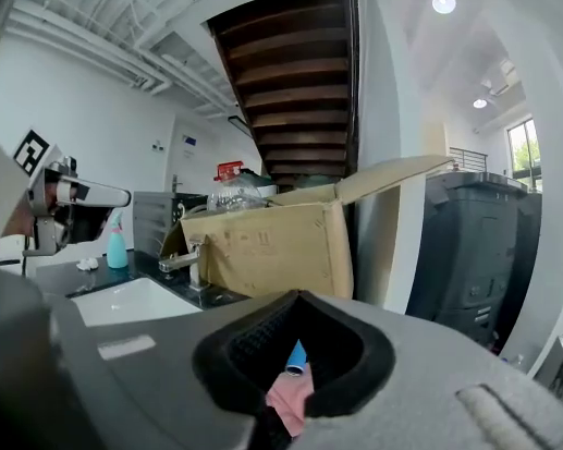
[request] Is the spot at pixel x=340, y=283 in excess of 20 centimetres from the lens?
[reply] Yes.
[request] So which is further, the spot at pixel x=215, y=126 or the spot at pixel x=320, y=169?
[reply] The spot at pixel x=215, y=126.
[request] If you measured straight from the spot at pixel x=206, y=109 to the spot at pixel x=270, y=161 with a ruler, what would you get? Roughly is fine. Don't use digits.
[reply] One hundred forty-five centimetres.
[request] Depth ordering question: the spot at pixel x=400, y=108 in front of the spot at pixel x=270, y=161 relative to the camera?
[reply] Yes.
